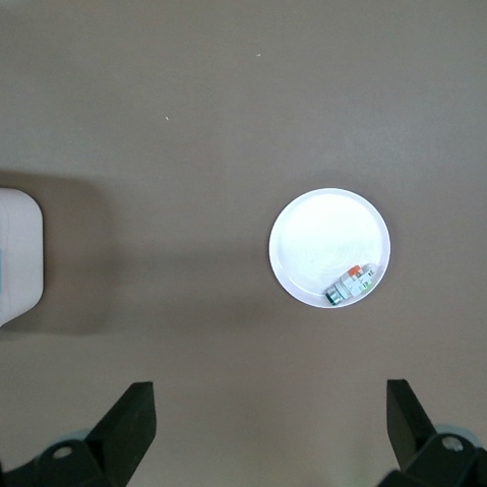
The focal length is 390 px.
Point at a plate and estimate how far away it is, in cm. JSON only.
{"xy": [329, 232], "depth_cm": 60.9}
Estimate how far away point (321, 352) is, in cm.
63.8
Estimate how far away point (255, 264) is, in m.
0.623
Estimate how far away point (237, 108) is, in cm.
59.2
